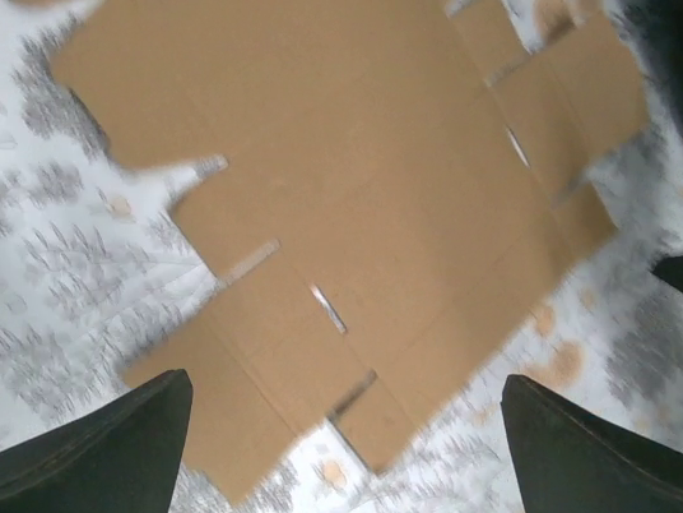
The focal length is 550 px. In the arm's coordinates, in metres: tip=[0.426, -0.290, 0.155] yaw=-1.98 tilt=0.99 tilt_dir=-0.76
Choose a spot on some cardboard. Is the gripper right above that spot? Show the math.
Cardboard: pixel (333, 92)
Going straight down, the gripper lands at: (219, 356)
Gap right in the picture ≈ 0.058 m
Gap up in the picture ≈ 0.144 m
Picture right, in the arm's axes = (cos(yaw), sin(yaw)) = (cos(-1.98), sin(-1.98)) = (-0.398, -0.917)
Picture up, in the arm's axes = (-sin(yaw), cos(yaw)) = (0.917, -0.398)
Move = gap right * picture right + gap up * picture up = 0.058 * (-0.398, -0.917) + 0.144 * (0.917, -0.398) = (0.109, -0.110) m
Goal = tip + move = (0.426, -0.290) + (0.109, -0.110) = (0.535, -0.400) m
Length of the move = sqrt(0.109^2 + (-0.110)^2) = 0.155 m
Lined up (within 0.02 m)? 0.155 >= 0.02, so no
